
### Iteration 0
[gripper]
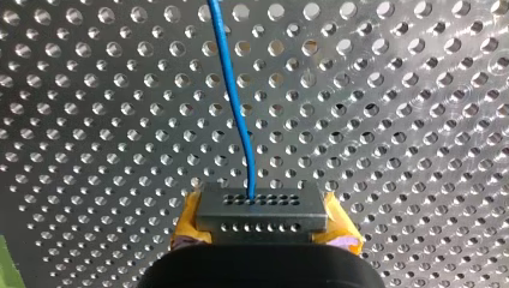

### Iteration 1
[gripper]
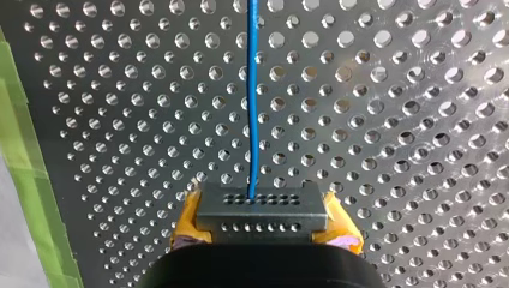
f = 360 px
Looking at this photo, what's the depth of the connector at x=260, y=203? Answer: It's 11.8 centimetres away.
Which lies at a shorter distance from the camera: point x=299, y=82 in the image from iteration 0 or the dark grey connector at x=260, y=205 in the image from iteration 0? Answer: Should be the dark grey connector at x=260, y=205 in the image from iteration 0.
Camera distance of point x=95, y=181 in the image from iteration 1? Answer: Its depth is about 30.0 centimetres.
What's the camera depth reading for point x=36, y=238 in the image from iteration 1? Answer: Close to 35.3 centimetres.
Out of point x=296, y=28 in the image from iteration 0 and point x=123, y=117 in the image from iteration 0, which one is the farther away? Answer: Point x=123, y=117 in the image from iteration 0, by depth.
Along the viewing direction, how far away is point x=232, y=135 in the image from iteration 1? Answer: 25.2 centimetres, roughly.
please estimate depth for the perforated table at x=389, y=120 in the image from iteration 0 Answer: 23.4 centimetres.
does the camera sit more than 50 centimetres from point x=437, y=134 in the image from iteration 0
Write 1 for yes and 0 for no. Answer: 0
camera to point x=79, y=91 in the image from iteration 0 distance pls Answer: Estimated at 24.2 centimetres.
